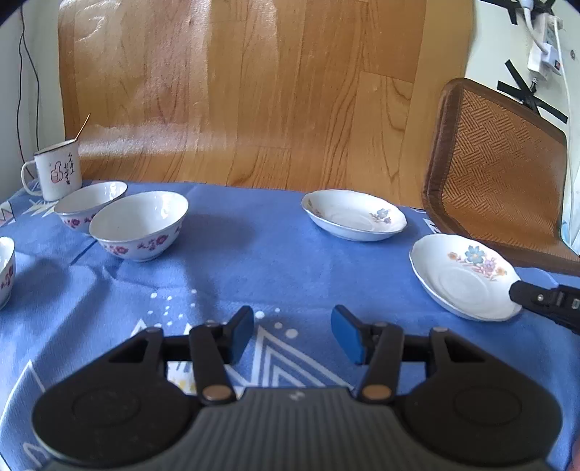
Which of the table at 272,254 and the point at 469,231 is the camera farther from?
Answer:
the point at 469,231
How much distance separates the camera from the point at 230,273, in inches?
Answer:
roughly 8.0 in
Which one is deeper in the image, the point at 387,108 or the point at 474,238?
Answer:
the point at 387,108
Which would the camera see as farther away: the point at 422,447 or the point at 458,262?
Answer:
the point at 458,262
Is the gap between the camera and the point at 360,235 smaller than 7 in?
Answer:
no
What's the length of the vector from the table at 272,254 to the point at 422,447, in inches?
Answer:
roughly 7.9 in
